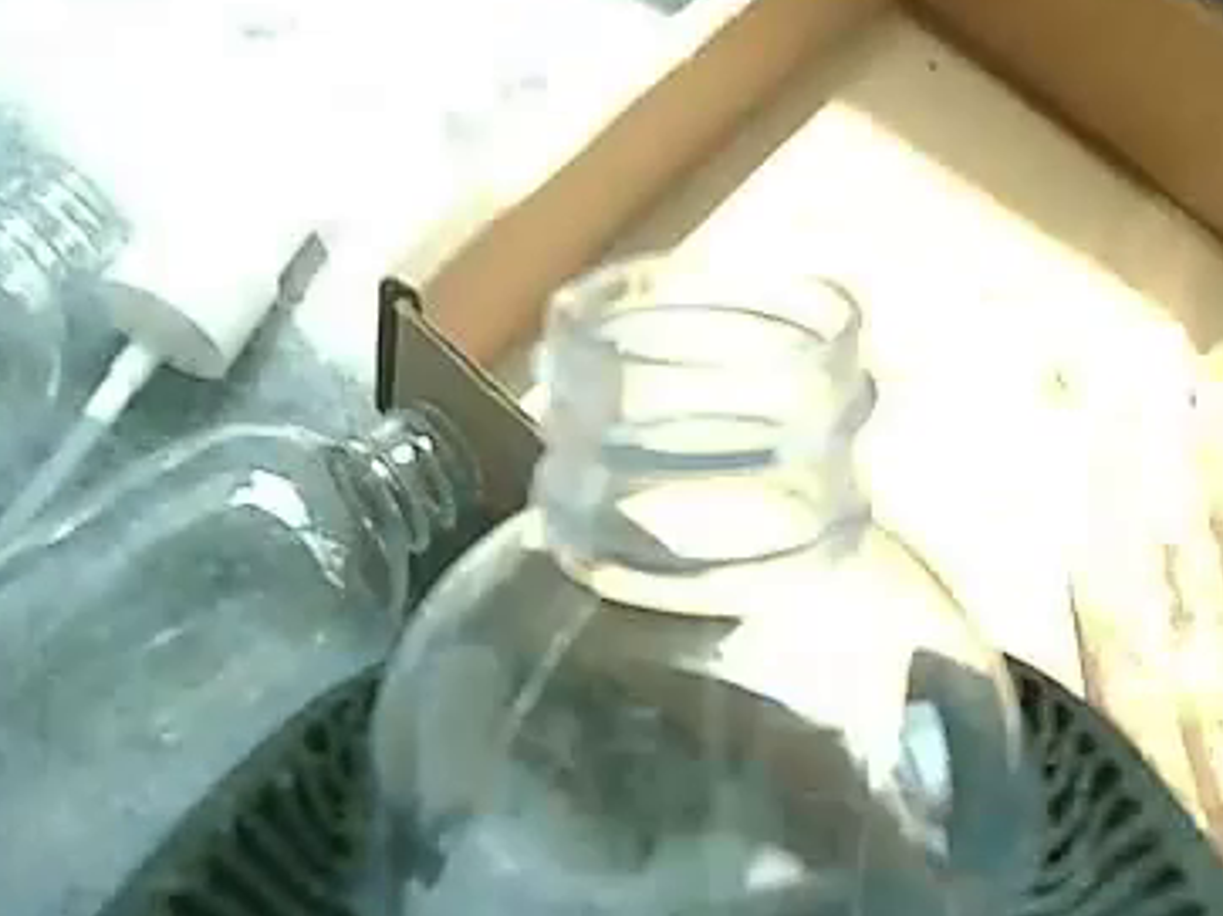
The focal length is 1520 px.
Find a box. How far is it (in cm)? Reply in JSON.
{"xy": [947, 103], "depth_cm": 31.0}
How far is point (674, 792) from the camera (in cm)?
9.7
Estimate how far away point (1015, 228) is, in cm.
29.9
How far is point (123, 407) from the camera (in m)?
0.242
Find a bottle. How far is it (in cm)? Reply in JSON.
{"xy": [704, 812], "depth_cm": 9.6}
